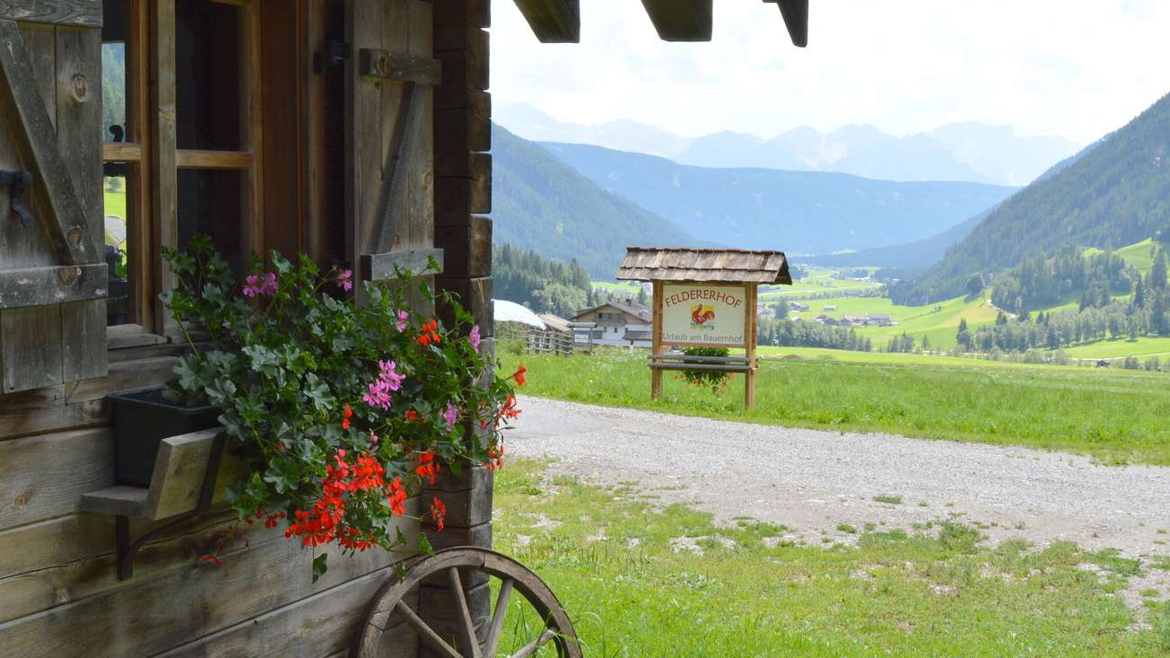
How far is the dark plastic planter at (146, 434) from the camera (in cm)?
343.6
